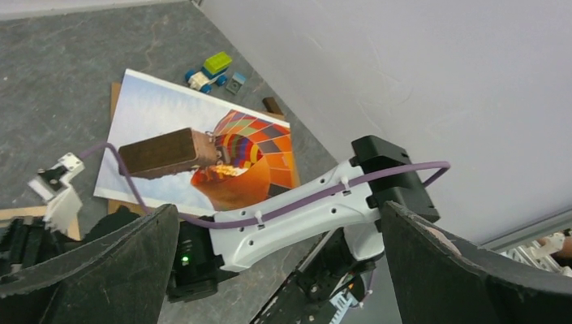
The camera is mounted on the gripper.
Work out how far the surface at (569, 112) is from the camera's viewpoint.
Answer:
around 66.2 cm
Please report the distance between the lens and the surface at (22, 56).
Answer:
around 61.3 cm
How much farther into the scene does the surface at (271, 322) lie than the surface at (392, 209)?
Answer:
around 47.1 cm
